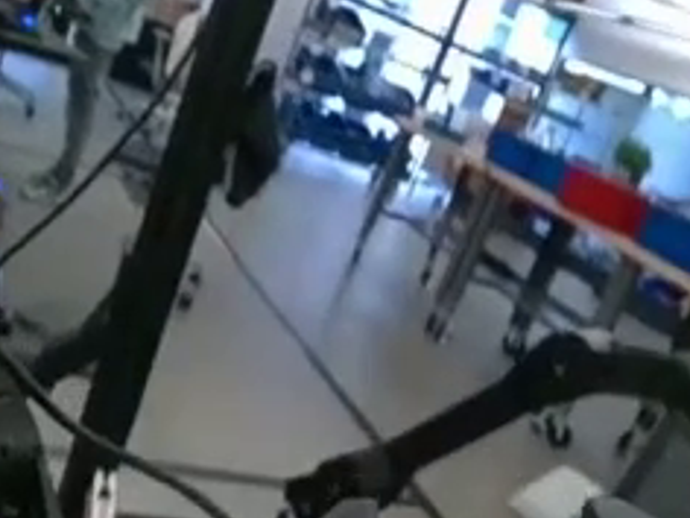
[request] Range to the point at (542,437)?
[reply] about 4.4 metres
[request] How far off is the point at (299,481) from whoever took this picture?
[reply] about 1.0 metres
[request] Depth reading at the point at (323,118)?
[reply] about 5.5 metres
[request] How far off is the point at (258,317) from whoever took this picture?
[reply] about 4.4 metres
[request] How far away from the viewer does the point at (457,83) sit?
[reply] about 5.5 metres
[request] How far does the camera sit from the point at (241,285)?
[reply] about 4.8 metres
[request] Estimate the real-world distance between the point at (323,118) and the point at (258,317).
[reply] about 1.6 metres
